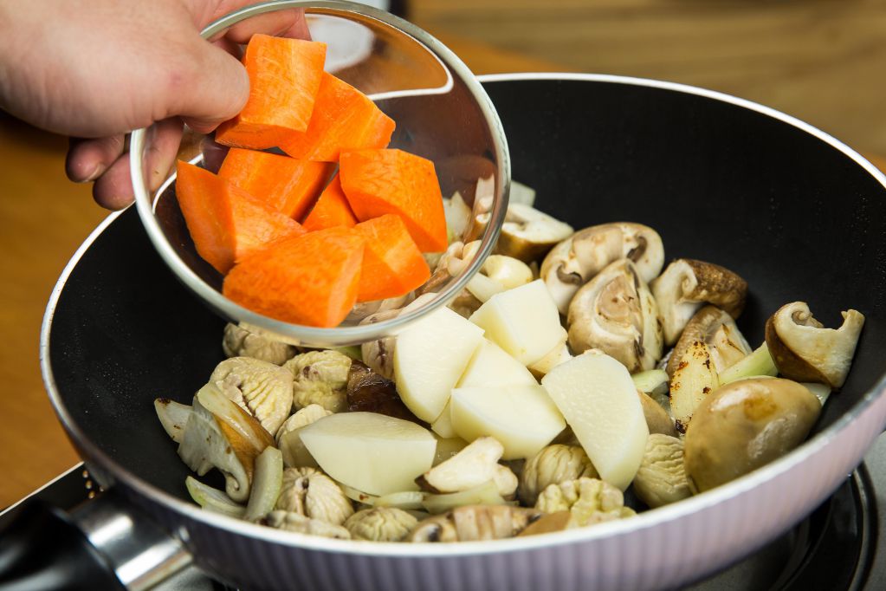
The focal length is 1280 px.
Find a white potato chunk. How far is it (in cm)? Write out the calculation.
Pixel: (371, 451)
Edge pixels: (301, 438), (432, 462)
Size in pixels = sqrt((432 - 301)^2 + (462 - 438)^2) = 133 px
Physical size: about 3.8 cm
Depth = focal length * physical size / size in pixels = 1280 * 3.8 / 133 = 36.6 cm
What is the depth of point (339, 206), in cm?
38.6
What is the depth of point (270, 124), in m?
0.376
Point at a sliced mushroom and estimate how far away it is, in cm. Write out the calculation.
Pixel: (475, 522)
Edge pixels: (410, 534), (541, 514)
Size in pixels = sqrt((541 - 410)^2 + (534 - 514)^2) = 133 px
Physical size: about 3.3 cm
Depth = focal length * physical size / size in pixels = 1280 * 3.3 / 133 = 31.8 cm
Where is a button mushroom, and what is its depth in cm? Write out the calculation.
Pixel: (746, 429)
Edge pixels: (686, 466), (810, 392)
Size in pixels = sqrt((810 - 686)^2 + (466 - 392)^2) = 144 px
Physical size: about 3.9 cm
Depth = focal length * physical size / size in pixels = 1280 * 3.9 / 144 = 34.7 cm
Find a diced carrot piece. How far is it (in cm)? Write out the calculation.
Pixel: (300, 277)
Edge pixels: (224, 293), (358, 265)
Size in pixels = sqrt((358 - 224)^2 + (293 - 265)^2) = 137 px
Physical size: about 3.8 cm
Depth = focal length * physical size / size in pixels = 1280 * 3.8 / 137 = 35.5 cm
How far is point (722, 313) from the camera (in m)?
0.428
